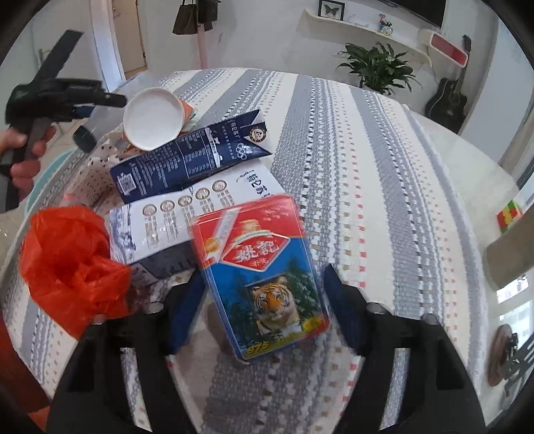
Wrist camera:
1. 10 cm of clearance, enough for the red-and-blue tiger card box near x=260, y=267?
yes
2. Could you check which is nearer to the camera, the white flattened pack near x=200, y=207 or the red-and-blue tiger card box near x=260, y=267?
Looks like the red-and-blue tiger card box.
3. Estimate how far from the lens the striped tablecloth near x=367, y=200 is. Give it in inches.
Depth: 7.3 in.
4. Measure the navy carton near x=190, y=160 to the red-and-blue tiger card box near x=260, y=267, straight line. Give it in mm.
Approximately 105 mm.
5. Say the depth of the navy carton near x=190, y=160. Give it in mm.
Its depth is about 152 mm.
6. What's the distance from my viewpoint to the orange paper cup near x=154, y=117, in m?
0.137 m.
